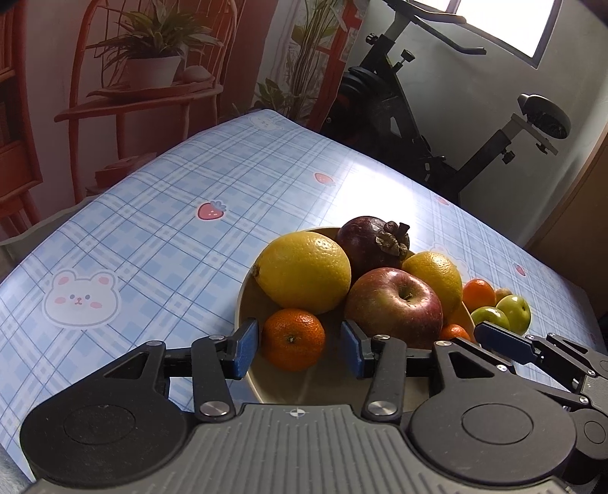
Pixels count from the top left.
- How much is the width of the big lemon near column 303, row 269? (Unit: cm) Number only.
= 5.6
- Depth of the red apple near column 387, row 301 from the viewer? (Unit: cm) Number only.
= 15.3
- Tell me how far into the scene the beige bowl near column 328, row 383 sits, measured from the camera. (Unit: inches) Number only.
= 6.5
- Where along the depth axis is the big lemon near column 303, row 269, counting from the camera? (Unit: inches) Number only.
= 6.5
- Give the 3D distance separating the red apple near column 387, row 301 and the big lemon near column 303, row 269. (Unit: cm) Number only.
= 5.1
